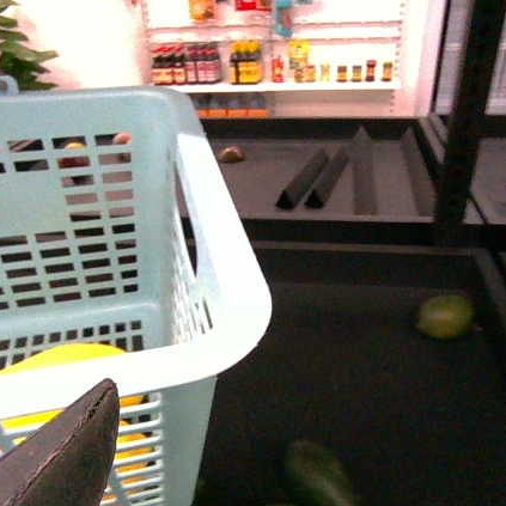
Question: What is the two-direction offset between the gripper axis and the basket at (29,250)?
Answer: Left by 20.0cm and down by 8.6cm

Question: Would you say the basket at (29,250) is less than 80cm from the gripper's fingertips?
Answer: Yes

